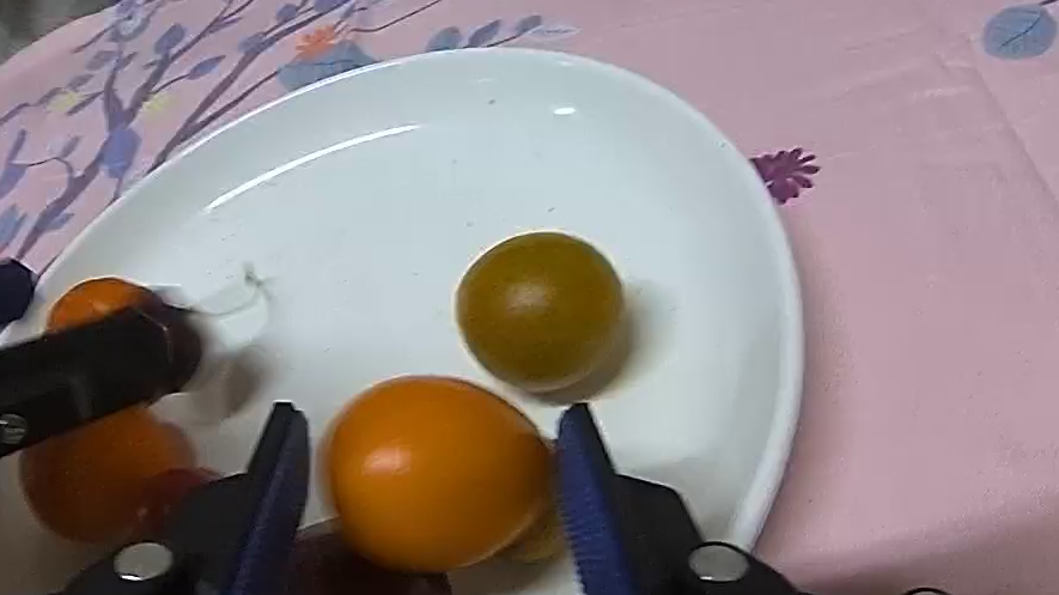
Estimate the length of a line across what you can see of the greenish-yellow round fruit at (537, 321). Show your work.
Actual span ≈ 3.8 cm
Endpoints: (471, 355), (621, 280)
Span in pixels = √((621 - 471)² + (355 - 280)²) = 168 px
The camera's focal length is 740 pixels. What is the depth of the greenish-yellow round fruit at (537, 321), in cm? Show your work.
Depth = focal length · actual span / span in pixels = 740 · 3.8 / 168 = 16.7 cm
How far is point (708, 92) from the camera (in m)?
0.239
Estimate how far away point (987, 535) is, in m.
0.107
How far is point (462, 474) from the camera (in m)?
0.105
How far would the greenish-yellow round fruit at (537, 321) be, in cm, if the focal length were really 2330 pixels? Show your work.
Depth = focal length · actual span / span in pixels = 2330 · 3.8 / 168 = 52.7 cm
